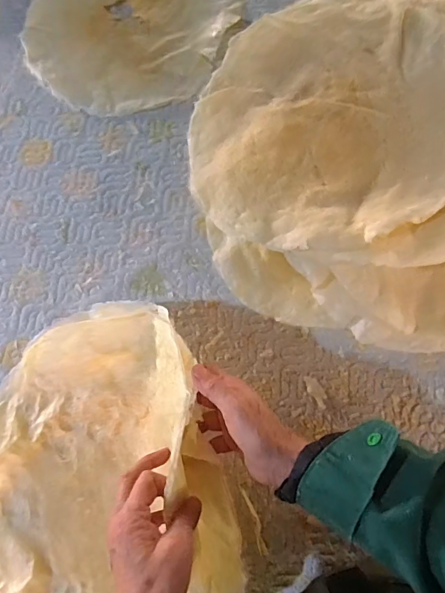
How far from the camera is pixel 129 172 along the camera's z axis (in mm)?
645

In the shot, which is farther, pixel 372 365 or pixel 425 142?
pixel 372 365

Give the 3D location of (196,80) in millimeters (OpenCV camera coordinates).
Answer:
(-40, -344, 688)

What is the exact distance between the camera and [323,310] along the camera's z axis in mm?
526

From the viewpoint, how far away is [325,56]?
0.534 metres

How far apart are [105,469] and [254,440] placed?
253 millimetres

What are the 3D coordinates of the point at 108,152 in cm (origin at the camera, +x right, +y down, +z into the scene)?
(-17.4, -21.9, 65.8)

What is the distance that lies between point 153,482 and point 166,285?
29.1 cm

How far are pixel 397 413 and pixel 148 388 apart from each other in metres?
0.310

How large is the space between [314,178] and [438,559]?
401 millimetres

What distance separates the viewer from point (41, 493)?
19.45 inches

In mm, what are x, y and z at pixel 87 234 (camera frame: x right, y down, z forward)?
(-193, -89, 611)

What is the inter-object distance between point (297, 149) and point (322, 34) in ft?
0.498

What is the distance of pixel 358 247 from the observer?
1.505ft

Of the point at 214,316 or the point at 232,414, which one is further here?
the point at 214,316

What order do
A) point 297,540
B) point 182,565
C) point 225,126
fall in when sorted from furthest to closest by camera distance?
point 225,126 > point 297,540 > point 182,565

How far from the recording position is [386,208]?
1.534 ft

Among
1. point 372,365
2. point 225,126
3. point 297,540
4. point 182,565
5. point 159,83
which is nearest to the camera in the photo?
point 182,565

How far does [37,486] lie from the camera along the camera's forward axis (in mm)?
495

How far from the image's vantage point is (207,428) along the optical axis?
1.373 feet

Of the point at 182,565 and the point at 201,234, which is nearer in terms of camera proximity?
the point at 182,565

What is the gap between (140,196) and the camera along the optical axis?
63.0 cm

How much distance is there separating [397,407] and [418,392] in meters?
0.034
